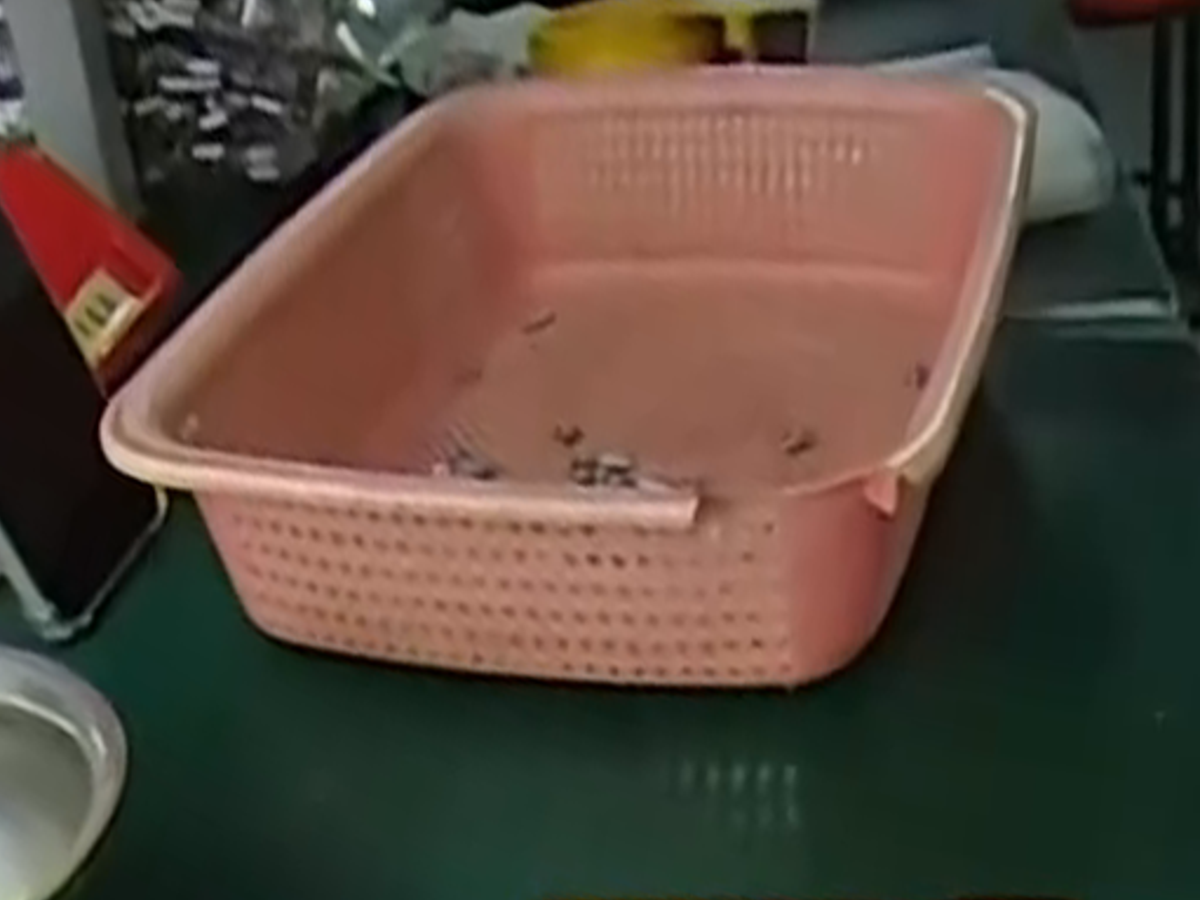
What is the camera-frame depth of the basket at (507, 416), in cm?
56.6
